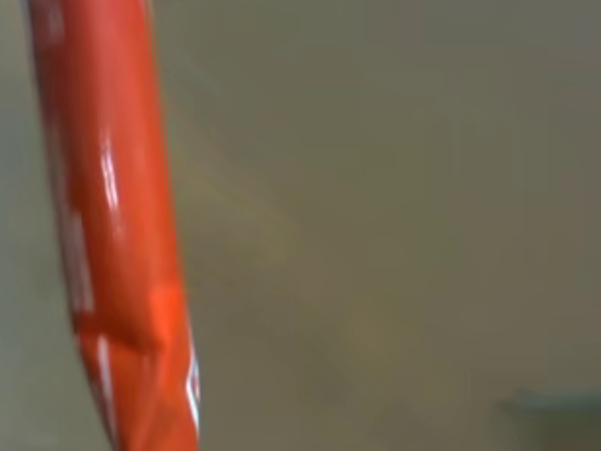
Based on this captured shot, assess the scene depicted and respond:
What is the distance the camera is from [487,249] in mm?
532

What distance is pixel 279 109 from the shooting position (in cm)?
43.6

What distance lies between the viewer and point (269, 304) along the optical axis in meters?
0.47

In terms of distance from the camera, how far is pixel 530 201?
1.568 feet

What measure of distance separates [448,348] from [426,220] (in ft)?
0.71

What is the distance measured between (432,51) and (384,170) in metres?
0.10

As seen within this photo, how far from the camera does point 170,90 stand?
0.43 m

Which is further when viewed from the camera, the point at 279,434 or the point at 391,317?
the point at 391,317

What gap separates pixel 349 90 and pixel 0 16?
0.697 feet

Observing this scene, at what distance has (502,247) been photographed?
0.53m

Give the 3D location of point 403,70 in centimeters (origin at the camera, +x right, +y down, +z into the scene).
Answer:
(5.8, -9.0, 39.8)

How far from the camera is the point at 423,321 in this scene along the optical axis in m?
0.64

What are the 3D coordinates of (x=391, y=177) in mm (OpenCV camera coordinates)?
(62, -33, 477)

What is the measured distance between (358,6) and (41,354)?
0.25m

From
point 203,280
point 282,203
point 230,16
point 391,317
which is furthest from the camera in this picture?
point 391,317

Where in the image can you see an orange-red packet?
[117, 212]

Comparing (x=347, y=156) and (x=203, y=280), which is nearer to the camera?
(x=203, y=280)

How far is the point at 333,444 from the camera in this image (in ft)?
1.61
